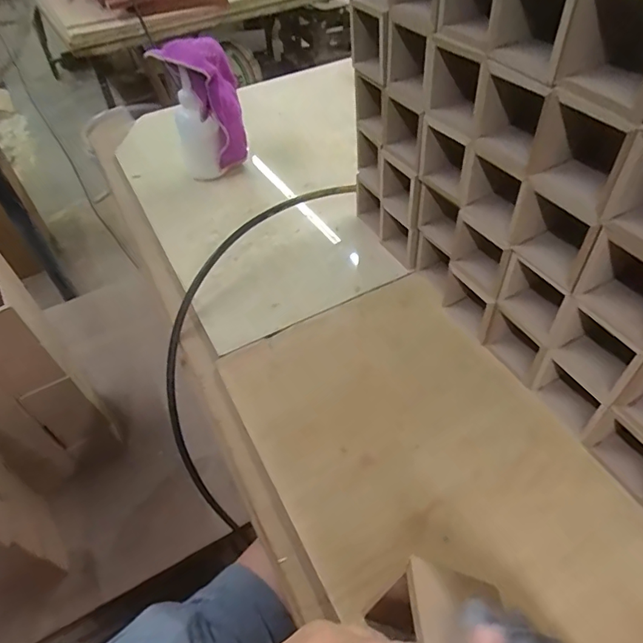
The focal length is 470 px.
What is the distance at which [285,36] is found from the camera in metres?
2.536

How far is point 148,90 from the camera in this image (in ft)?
7.678

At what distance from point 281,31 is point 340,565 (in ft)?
9.003

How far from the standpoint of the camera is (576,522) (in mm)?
347

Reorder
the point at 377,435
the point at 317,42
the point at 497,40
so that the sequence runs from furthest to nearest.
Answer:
1. the point at 317,42
2. the point at 377,435
3. the point at 497,40

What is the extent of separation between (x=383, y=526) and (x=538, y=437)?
0.151m

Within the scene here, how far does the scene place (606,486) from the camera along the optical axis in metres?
0.361

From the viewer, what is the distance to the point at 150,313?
859 millimetres

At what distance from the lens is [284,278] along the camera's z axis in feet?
1.799

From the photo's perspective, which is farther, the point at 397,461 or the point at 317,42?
the point at 317,42

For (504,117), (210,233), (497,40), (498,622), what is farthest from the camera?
(210,233)

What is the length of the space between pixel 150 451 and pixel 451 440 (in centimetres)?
47.6

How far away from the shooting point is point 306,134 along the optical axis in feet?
2.544

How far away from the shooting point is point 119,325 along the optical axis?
0.868 m

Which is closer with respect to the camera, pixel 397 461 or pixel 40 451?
pixel 397 461

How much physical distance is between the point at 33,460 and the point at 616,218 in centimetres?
69.1

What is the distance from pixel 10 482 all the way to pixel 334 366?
45.5 cm

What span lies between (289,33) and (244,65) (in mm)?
466

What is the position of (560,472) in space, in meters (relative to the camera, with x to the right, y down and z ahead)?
(0.188, 0.118, 0.371)

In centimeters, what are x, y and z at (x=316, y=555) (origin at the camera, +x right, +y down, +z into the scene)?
(-0.4, 17.1, 34.7)

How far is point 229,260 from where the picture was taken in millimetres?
562

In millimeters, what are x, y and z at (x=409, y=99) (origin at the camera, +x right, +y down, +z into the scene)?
(79, -201, 427)

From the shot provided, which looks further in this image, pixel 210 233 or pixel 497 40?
pixel 210 233
